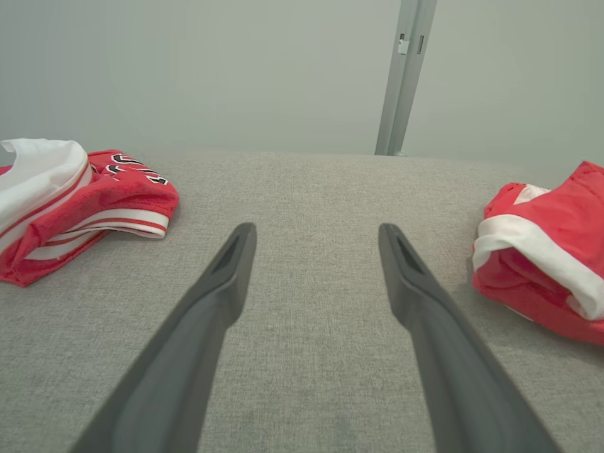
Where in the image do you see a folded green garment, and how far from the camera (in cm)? No folded green garment in view
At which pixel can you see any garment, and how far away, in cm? <591, 264>, 17.1 centimeters
